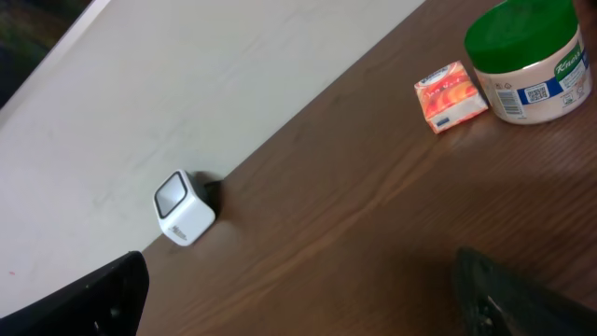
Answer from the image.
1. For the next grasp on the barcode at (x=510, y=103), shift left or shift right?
Aligning the TCP with the barcode at (x=510, y=103) requires a shift to the right.
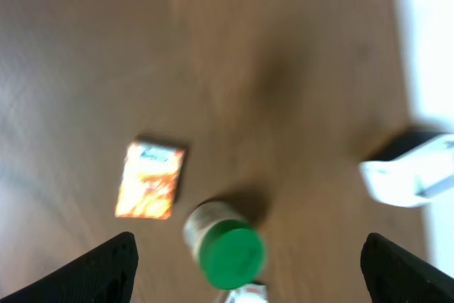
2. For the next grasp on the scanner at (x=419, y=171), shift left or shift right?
Aligning the TCP with the scanner at (x=419, y=171) requires a shift to the right.
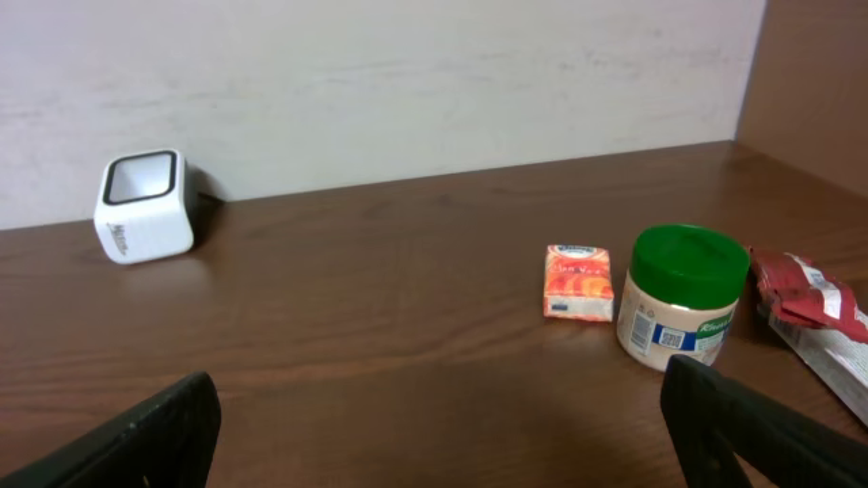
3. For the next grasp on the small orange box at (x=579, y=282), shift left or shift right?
Aligning the TCP with the small orange box at (x=579, y=282) requires a shift to the right.
